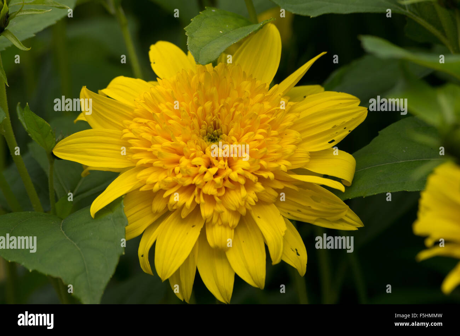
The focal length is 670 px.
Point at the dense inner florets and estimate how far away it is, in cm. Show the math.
Location: (207, 124)
Endpoints: (124, 129), (306, 155)
Apparent size = sqrt((306 - 124)**2 + (155 - 129)**2) = 184 px
True size ~ 5.0 cm
Distance = focal length * true size / apparent size = 670 * 5.0 / 184 = 18.2 cm
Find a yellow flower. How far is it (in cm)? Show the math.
Location: (222, 184)
Endpoints: (53, 150), (352, 173)
Apparent size = sqrt((352 - 53)**2 + (173 - 150)**2) = 300 px
True size ~ 8.2 cm
Distance = focal length * true size / apparent size = 670 * 8.2 / 300 = 18.3 cm
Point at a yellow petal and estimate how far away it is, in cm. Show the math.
Location: (94, 149)
Endpoints: (55, 145), (133, 163)
Apparent size = sqrt((133 - 55)**2 + (163 - 145)**2) = 80 px
True size ~ 2.2 cm
Distance = focal length * true size / apparent size = 670 * 2.2 / 80 = 18.4 cm
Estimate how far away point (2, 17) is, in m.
0.170
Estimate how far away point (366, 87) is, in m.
0.219
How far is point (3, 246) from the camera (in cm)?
17.6
